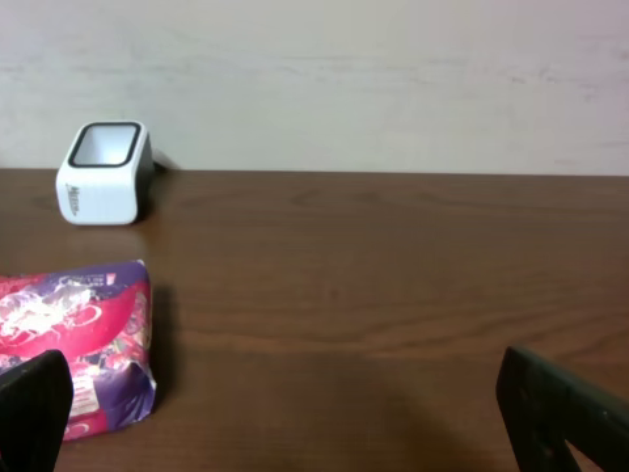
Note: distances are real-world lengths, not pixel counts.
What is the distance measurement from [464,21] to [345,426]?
0.486 meters

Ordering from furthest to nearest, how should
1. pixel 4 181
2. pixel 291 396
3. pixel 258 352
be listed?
1. pixel 4 181
2. pixel 258 352
3. pixel 291 396

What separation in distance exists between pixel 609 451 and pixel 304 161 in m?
0.566

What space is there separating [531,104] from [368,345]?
436mm

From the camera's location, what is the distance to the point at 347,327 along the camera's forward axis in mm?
351

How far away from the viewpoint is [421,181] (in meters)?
0.601

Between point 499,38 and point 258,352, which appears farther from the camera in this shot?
point 499,38

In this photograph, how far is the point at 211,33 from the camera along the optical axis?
51.7cm

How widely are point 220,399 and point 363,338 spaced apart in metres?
0.119

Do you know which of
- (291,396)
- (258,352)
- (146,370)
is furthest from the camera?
(258,352)

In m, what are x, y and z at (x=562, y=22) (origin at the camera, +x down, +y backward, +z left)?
(-0.258, -0.536, -0.298)

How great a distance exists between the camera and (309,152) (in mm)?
606

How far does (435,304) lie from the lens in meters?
0.378

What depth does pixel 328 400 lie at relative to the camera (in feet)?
0.950

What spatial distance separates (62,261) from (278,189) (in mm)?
276

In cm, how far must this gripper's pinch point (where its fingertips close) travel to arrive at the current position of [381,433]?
20.3

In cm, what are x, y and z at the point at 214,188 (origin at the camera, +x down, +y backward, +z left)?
(-6.5, -57.1, 13.7)

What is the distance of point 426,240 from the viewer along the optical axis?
1.536 ft

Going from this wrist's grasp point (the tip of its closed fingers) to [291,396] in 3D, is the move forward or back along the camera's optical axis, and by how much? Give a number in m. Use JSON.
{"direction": "forward", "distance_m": 0.197}

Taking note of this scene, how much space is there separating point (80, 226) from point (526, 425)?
504mm

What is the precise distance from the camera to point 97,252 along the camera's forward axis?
17.07 inches

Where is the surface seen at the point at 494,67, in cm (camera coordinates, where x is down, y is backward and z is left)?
(-21.4, -55.8, -22.8)

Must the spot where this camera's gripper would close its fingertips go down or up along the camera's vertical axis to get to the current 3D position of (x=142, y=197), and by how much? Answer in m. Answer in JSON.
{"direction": "up", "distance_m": 0.080}

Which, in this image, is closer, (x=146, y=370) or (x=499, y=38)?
(x=146, y=370)

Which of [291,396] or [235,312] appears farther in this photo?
[235,312]

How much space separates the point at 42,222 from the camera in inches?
18.95

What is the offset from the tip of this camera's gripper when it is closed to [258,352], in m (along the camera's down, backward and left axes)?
(0.055, -0.230, 0.035)
